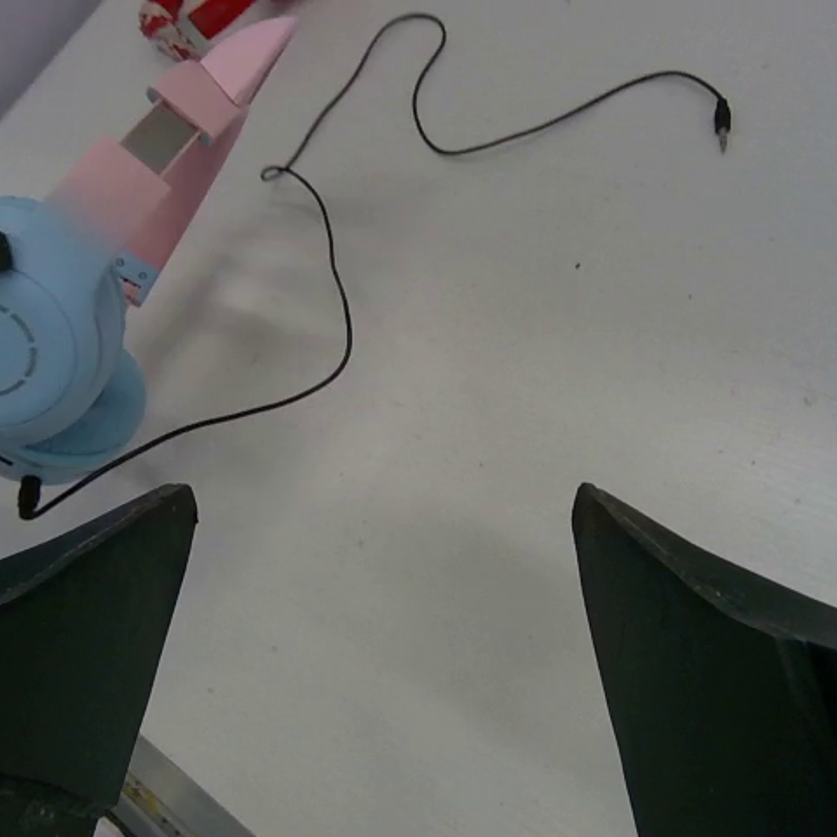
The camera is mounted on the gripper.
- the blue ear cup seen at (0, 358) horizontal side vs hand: Left
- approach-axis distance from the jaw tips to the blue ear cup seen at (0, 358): 7.9 cm
